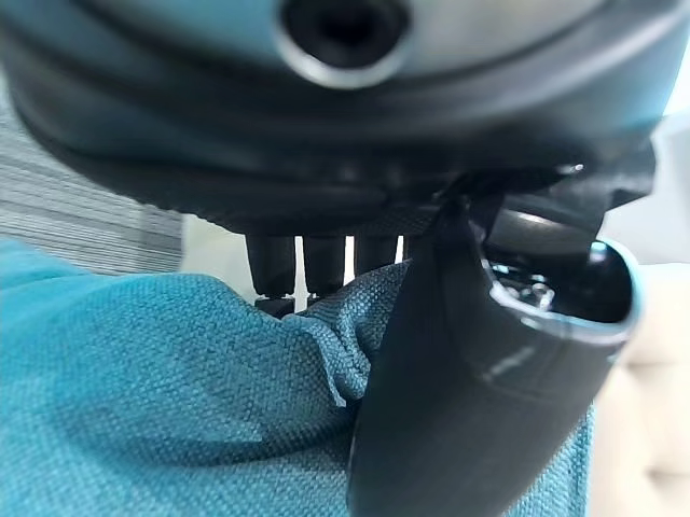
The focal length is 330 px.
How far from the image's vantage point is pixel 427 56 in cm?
5.0

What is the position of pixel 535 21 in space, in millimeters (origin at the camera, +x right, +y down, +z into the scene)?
(25, -36, 47)

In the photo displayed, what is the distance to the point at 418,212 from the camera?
7.4cm

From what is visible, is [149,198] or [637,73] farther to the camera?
[149,198]

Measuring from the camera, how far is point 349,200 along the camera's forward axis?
7.1 cm

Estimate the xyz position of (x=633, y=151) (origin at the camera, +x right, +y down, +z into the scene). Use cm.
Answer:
(5.3, -2.4, 6.4)

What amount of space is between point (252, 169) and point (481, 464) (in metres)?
0.079

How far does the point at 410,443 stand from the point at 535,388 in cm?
3.1

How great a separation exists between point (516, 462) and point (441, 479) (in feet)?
0.056

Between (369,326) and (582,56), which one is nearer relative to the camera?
(582,56)

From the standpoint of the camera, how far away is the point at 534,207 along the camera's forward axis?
2.50 inches

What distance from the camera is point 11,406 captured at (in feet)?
0.260

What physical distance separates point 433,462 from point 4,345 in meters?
0.123

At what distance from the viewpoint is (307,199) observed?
71 mm

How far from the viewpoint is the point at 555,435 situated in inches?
2.75

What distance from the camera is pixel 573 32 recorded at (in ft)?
0.159

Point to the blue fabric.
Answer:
(152, 400)
